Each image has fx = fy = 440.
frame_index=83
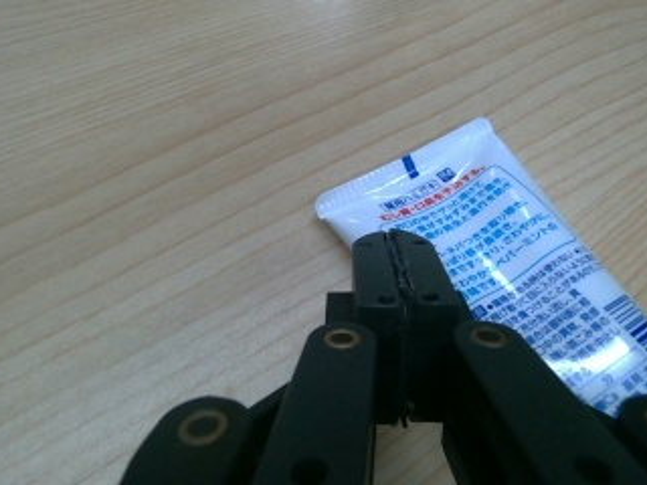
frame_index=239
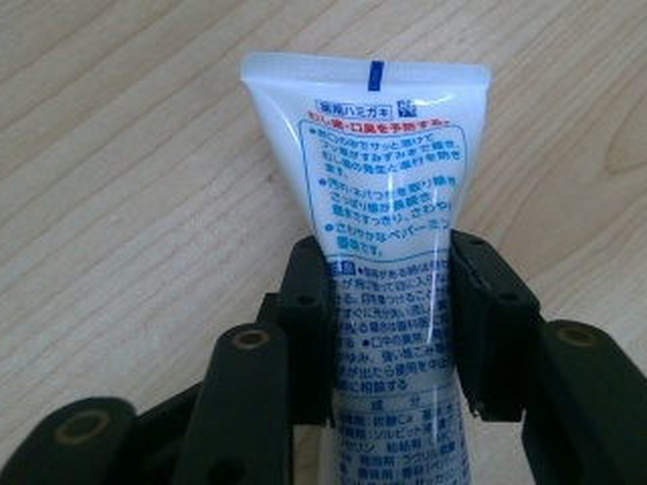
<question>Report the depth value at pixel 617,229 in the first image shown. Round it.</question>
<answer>It's 0.13 m away.</answer>
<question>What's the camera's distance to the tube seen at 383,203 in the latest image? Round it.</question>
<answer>Close to 0.09 m.</answer>
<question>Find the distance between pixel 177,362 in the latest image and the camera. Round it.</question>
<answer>0.12 m from the camera.</answer>
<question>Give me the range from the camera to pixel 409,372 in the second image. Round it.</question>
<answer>0.08 m.</answer>
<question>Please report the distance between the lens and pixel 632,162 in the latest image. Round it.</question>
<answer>About 0.13 m from the camera.</answer>
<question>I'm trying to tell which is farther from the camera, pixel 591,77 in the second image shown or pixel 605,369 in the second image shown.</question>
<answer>Pixel 591,77 in the second image shown is farther.</answer>
